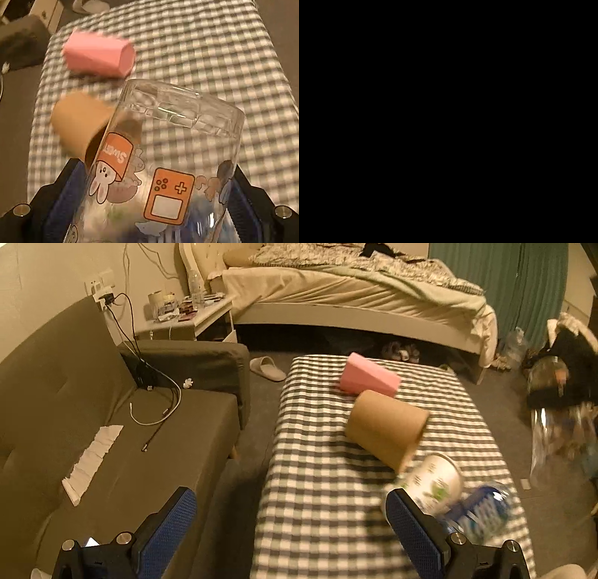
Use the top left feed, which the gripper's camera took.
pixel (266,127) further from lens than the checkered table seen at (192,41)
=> no
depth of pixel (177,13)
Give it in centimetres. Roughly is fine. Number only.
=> 37
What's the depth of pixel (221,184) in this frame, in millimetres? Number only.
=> 85
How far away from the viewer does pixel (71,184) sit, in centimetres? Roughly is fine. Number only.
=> 9
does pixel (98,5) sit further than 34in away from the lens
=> yes
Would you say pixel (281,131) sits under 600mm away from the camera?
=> yes
